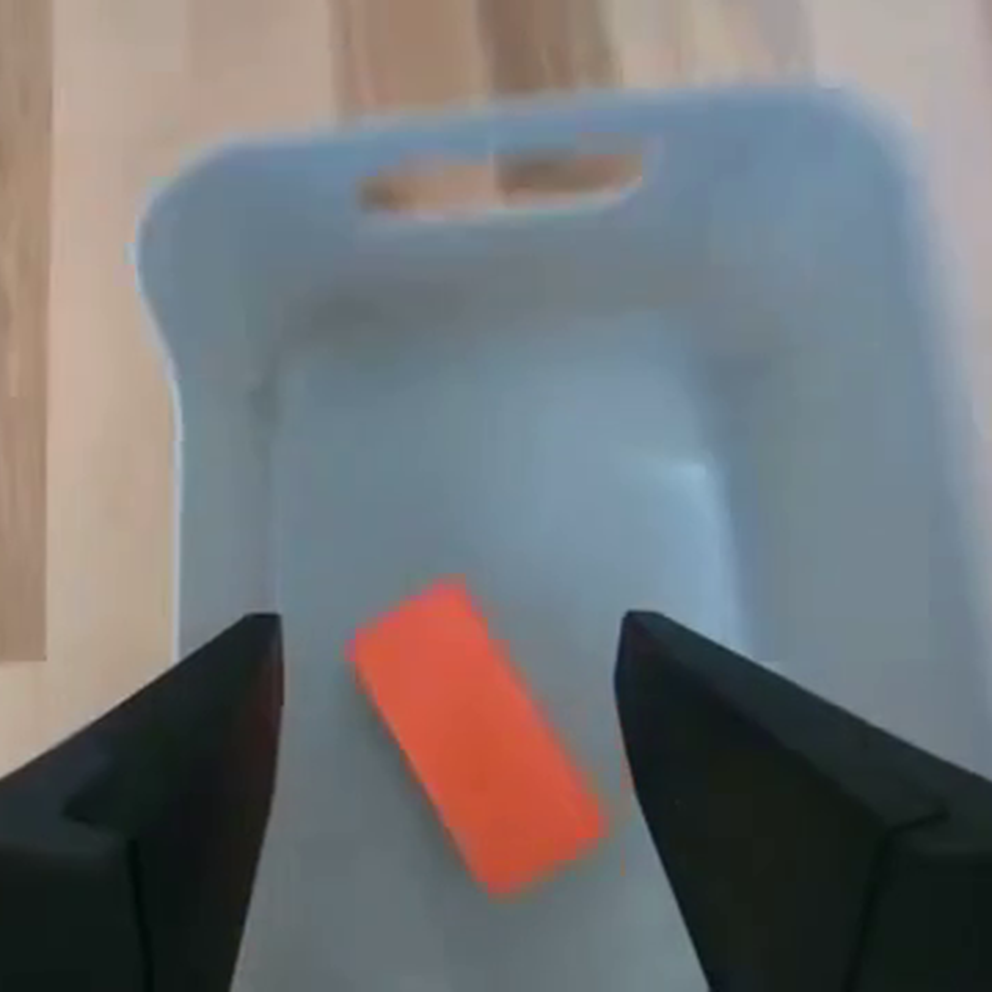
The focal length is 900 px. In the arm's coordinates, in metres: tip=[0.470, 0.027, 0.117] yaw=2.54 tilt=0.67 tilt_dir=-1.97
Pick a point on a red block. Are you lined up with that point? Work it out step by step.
Red block: pixel (480, 731)
Where the gripper would land if lowered straight down: (478, 698)
Offset right in the picture: about 0.000 m
Offset up in the picture: about -0.006 m
Picture right, in the arm's axes = (cos(yaw), sin(yaw)) = (cos(2.54), sin(2.54)) = (-0.824, 0.566)
Picture up, in the arm's axes = (-sin(yaw), cos(yaw)) = (-0.566, -0.824)
Move = offset right * picture right + offset up * picture up = 0.000 * (-0.824, 0.566) + (-0.006) * (-0.566, -0.824) = (0.003, 0.005) m
Goal = tip + move = (0.470, 0.027) + (0.003, 0.005) = (0.473, 0.032) m
Length of the move = sqrt(0.003^2 + 0.005^2) = 0.006 m
Lined up (within 0.02 m)? 0.006 < 0.02, so yes
